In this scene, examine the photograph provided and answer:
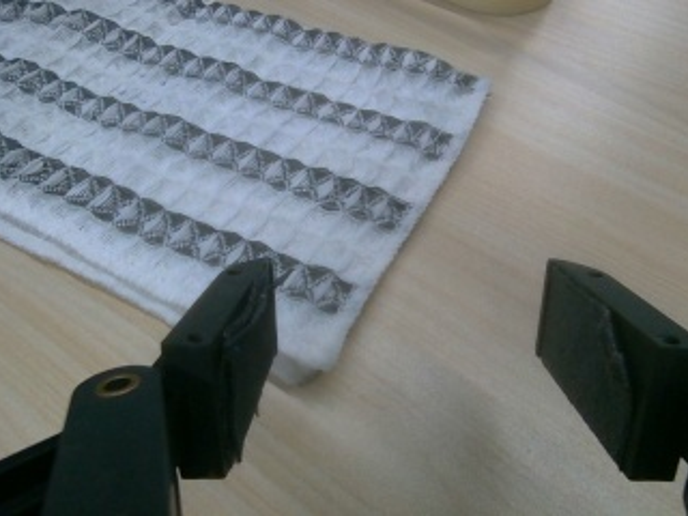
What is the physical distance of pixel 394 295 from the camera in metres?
0.143

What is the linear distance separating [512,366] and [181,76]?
6.78 inches

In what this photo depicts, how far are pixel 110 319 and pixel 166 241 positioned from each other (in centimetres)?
2.9

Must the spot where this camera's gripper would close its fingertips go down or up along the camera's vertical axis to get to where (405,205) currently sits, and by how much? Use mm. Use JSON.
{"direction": "up", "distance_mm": 24}

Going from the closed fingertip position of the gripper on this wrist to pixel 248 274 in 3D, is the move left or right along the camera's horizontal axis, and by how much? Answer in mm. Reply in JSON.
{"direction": "left", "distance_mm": 32}

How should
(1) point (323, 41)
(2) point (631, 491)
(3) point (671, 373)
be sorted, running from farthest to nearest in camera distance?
(1) point (323, 41)
(2) point (631, 491)
(3) point (671, 373)

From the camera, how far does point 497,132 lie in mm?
178

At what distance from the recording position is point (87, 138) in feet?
0.593

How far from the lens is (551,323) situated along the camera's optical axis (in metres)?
0.094

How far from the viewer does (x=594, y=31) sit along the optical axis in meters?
0.210

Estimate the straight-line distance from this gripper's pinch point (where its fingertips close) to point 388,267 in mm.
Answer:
36

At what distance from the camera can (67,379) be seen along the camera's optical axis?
5.26 inches

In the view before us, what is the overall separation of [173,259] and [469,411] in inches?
3.96

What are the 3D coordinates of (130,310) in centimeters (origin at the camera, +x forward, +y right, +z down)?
(14.4, -6.5, 1.6)

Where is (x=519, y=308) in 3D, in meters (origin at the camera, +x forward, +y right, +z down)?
(0.139, 0.053, 0.015)

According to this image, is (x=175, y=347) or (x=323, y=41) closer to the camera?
(x=175, y=347)

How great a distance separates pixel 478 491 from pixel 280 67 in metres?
0.174

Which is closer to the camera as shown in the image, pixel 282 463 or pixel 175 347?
pixel 175 347

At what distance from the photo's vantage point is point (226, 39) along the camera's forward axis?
211 millimetres

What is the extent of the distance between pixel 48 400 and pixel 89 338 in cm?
1.9

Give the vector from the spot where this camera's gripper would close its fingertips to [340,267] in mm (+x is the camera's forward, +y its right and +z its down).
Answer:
(33, -15, -3)

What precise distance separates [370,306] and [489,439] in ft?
0.161

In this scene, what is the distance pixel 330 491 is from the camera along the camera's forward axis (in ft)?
0.379

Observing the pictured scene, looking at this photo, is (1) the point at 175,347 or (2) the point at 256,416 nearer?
(1) the point at 175,347

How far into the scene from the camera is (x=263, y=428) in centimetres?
12.4

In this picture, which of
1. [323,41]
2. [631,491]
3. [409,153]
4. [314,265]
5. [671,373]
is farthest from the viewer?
[323,41]

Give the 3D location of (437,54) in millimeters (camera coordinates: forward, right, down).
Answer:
(203, 41, -89)
